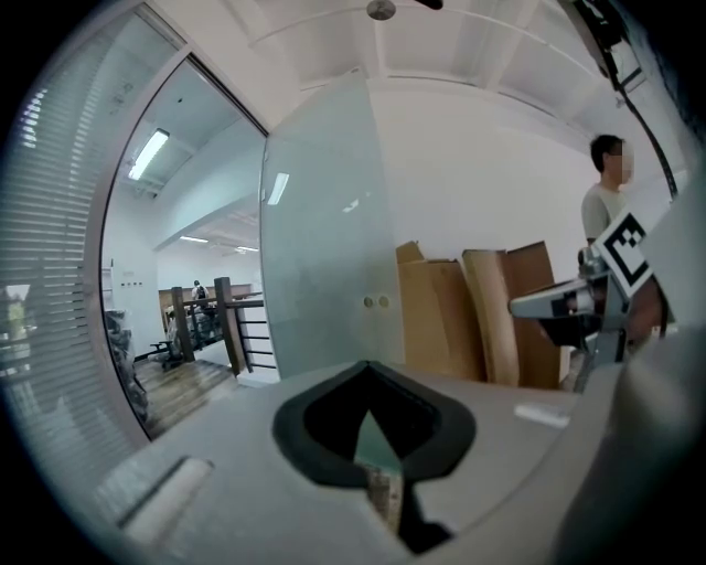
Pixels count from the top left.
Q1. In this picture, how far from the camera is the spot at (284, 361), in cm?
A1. ~91.5 centimeters

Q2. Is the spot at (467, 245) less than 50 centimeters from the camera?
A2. no

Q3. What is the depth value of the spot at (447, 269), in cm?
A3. ~88.4 centimeters

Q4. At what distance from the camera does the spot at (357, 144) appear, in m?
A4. ~0.557 meters

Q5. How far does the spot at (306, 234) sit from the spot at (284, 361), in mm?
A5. ~772 millimeters

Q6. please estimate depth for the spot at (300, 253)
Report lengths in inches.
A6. ~29.9 inches

